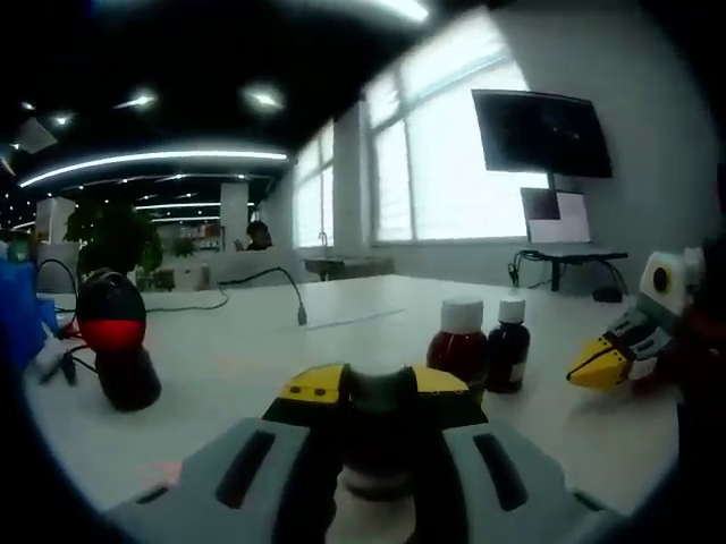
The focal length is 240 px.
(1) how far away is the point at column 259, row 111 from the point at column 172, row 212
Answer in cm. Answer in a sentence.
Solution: Going straight from the point at column 172, row 212 to the point at column 259, row 111 covers 284.3 cm.
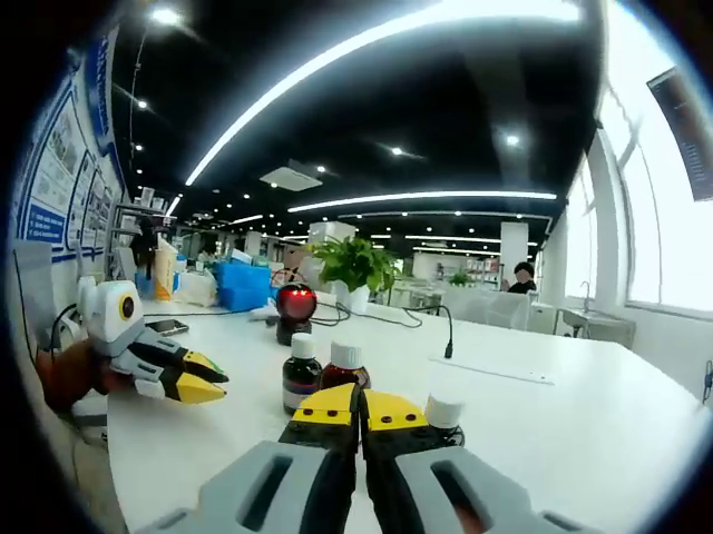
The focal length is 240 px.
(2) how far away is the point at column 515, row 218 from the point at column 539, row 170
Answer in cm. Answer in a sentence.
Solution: Going straight from the point at column 539, row 170 to the point at column 515, row 218 covers 180.4 cm.
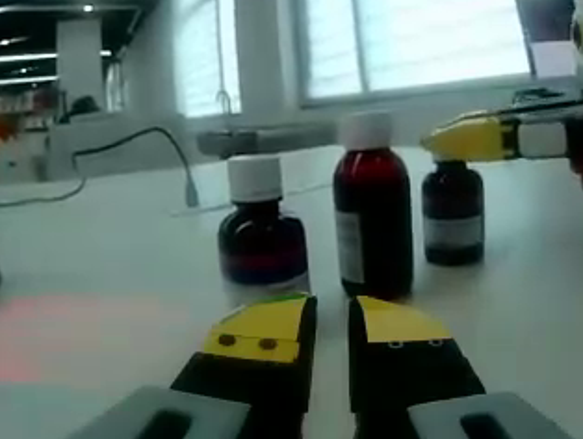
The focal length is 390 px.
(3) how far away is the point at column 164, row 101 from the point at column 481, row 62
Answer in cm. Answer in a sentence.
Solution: Going straight from the point at column 481, row 62 to the point at column 164, row 101 covers 389.0 cm.
